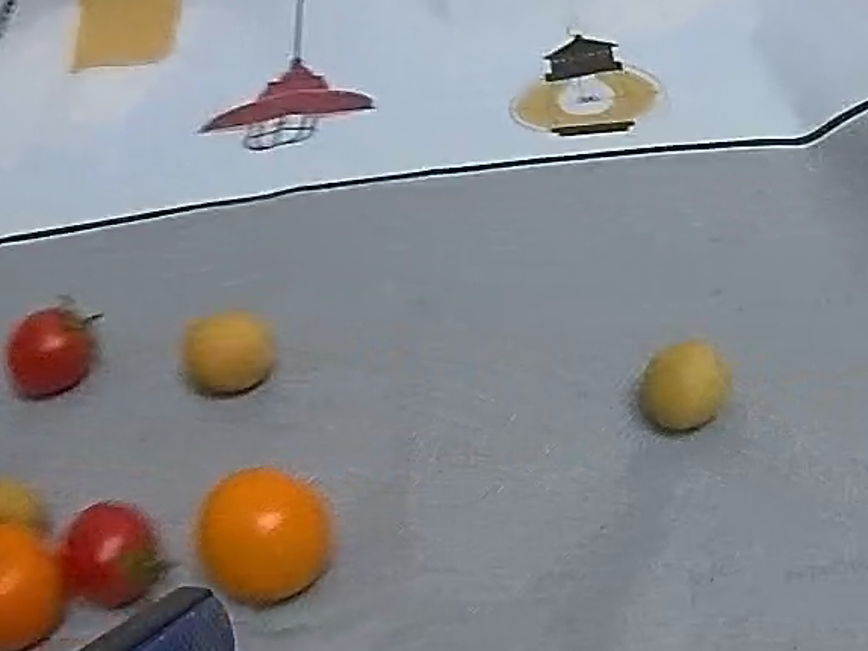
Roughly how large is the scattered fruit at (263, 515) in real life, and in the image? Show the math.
Physical size ~ 3.9 cm
Opposite edges: (263, 467), (263, 604)
Size in the image = 604 - 467 = 137 px
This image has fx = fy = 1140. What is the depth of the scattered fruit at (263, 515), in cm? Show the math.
Depth = focal length * physical size / size in the image = 1140 * 3.9 / 137 = 32.5 cm
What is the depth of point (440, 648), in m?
0.293
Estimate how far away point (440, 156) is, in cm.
46.1
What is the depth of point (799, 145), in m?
0.444
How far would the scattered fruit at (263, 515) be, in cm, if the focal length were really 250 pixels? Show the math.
Depth = focal length * physical size / size in the image = 250 * 3.9 / 137 = 7.1 cm
